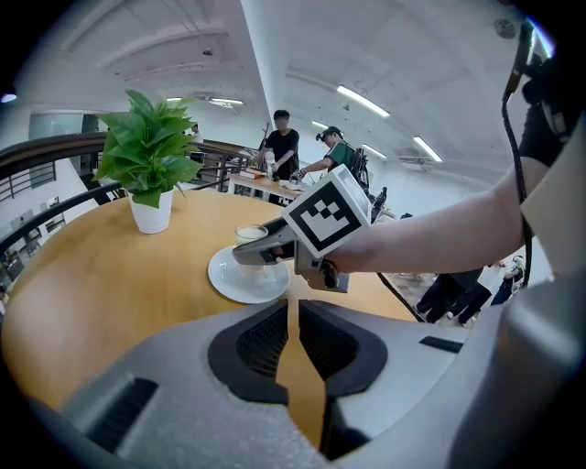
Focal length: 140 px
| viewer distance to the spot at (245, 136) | 462 cm. |
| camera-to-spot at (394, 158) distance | 466 cm. |
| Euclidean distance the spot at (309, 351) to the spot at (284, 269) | 19 cm. |
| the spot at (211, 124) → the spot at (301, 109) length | 356 cm. |
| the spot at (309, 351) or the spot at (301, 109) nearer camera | The spot at (309, 351). |
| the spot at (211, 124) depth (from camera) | 414 cm. |
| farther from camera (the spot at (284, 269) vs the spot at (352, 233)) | The spot at (284, 269). |
